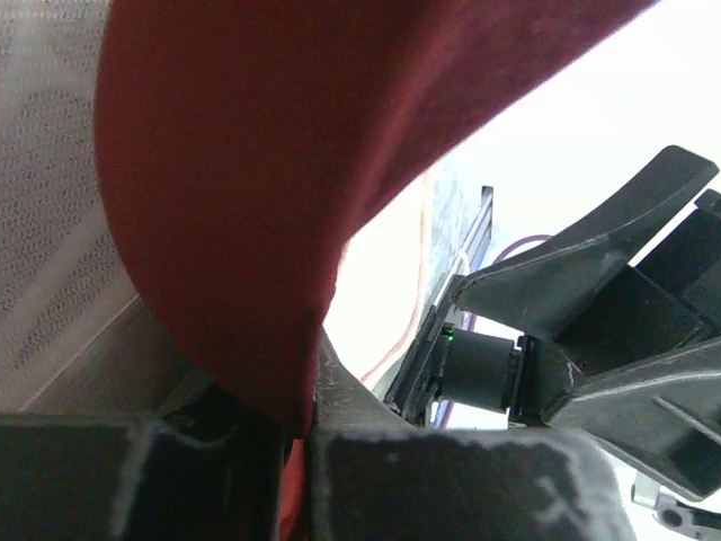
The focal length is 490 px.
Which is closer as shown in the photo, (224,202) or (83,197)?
(224,202)

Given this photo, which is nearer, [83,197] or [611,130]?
[83,197]

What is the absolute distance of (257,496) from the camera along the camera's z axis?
0.191 feet

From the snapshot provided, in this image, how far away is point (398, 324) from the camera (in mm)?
335

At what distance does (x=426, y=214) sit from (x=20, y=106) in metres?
0.30

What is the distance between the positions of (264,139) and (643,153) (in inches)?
22.92

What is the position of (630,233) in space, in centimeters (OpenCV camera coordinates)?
(11.2, -1.5, 21.1)

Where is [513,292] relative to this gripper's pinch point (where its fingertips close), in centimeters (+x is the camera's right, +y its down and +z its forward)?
(8.0, -0.9, 5.5)

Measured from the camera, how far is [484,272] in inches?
7.57

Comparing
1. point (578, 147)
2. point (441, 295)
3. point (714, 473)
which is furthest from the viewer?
point (578, 147)

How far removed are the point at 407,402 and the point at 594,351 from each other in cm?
16.7

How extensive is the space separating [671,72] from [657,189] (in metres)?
0.37

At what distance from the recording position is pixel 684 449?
185 millimetres

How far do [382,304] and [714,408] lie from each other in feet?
0.54

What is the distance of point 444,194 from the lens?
0.40 m

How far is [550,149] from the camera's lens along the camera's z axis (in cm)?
58.4

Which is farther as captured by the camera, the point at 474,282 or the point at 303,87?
the point at 474,282

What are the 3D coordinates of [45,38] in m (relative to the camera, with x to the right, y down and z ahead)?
(-0.057, -0.042, 0.082)

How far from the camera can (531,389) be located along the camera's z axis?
1.225 ft

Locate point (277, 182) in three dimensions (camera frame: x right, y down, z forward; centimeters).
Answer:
(-1.2, -1.3, 7.0)

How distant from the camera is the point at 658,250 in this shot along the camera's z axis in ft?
0.77

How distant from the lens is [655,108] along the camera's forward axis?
1.710 feet

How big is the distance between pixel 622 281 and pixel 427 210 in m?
0.16

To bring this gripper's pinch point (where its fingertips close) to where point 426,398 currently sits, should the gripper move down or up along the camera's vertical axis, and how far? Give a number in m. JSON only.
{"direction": "down", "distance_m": 0.088}

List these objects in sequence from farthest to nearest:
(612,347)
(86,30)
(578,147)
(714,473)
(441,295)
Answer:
(578,147), (441,295), (612,347), (714,473), (86,30)

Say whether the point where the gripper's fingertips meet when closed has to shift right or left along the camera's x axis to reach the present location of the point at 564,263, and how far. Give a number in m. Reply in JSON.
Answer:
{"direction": "right", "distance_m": 0.102}

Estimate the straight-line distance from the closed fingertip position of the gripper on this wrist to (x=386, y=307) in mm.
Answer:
163
